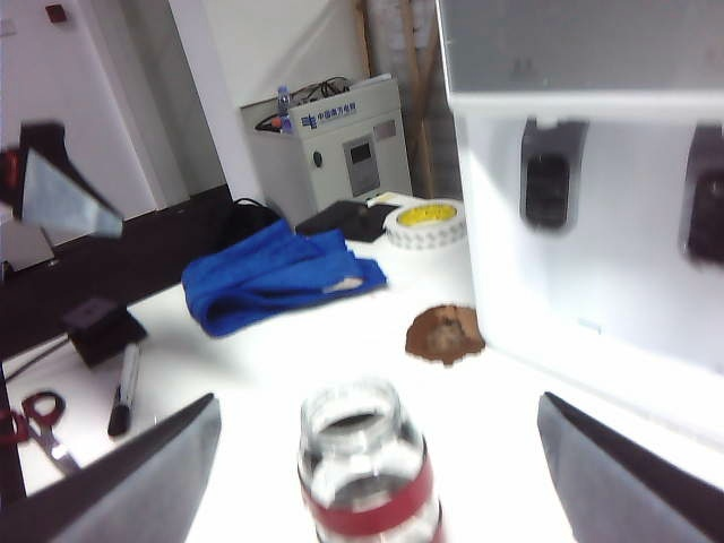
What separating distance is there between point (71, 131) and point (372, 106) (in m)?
2.079

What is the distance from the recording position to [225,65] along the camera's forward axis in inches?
74.56

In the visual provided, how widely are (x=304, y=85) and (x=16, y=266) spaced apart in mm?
1942

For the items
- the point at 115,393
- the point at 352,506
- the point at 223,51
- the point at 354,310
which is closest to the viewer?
the point at 352,506

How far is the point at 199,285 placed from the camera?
2.043ft

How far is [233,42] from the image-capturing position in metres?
1.895

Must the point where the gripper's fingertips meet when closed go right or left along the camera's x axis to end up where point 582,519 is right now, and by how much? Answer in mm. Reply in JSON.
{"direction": "right", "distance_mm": 42}

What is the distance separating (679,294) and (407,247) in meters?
0.363

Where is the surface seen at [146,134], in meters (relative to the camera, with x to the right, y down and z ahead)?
(-1.381, -0.851, 3.219)

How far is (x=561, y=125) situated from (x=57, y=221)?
29.1 cm

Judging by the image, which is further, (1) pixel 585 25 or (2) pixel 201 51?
(2) pixel 201 51

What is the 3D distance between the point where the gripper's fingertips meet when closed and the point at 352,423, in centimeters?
13.1

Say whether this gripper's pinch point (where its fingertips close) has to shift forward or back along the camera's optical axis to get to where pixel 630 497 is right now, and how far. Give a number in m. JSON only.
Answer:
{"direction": "back", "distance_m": 0.025}

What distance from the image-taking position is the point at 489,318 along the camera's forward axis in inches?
16.83

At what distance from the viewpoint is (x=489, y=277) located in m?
0.410

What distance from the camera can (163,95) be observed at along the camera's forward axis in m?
3.227

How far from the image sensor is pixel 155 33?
311.9 cm

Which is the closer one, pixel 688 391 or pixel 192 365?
pixel 688 391

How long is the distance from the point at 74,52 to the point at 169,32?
1.831ft

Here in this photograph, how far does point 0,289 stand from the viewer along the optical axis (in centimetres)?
274.7

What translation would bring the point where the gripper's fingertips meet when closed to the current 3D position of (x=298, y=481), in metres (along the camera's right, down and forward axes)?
(-0.039, 0.105, 0.253)

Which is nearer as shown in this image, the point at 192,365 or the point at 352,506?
the point at 352,506

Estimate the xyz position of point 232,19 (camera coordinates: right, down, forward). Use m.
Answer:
(-0.493, -0.910, 1.876)

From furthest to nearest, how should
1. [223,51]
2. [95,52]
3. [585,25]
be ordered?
1. [95,52]
2. [223,51]
3. [585,25]

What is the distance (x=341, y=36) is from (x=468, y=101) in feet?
6.612

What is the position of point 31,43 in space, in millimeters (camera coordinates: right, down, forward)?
(-1814, -1222, 2763)

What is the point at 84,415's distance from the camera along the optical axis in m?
0.473
